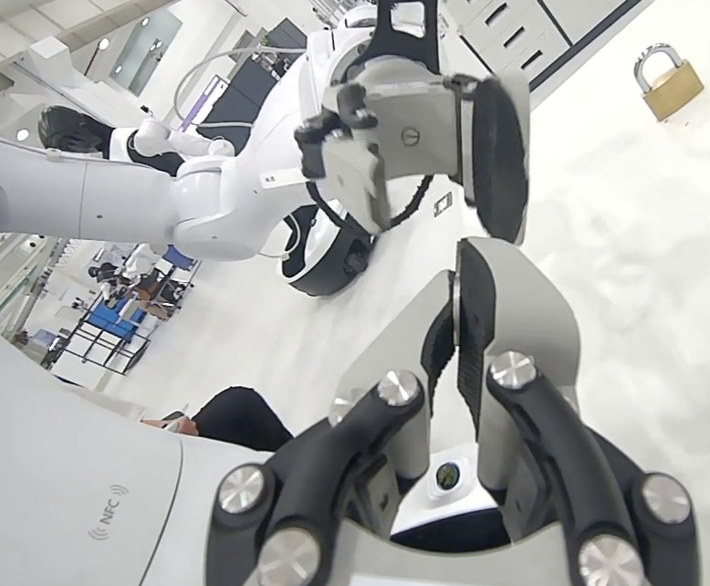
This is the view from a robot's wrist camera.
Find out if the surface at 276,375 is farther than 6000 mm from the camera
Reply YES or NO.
NO

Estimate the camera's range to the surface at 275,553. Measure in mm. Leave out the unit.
64

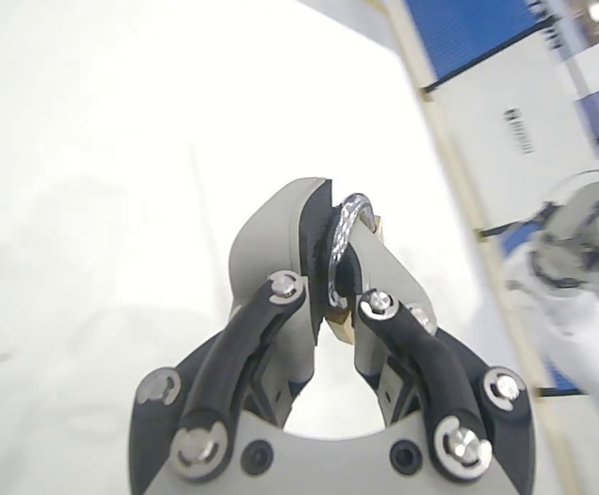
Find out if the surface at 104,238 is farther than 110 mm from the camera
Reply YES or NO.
YES

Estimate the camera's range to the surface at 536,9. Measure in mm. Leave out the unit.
2416

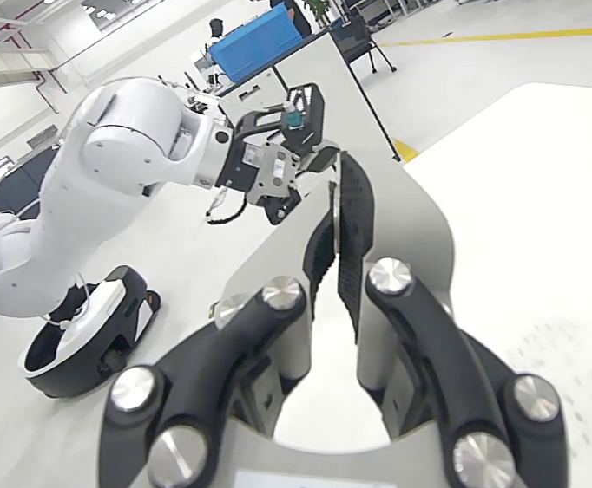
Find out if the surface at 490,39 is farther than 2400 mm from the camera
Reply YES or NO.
YES

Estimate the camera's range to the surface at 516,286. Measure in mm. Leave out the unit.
394

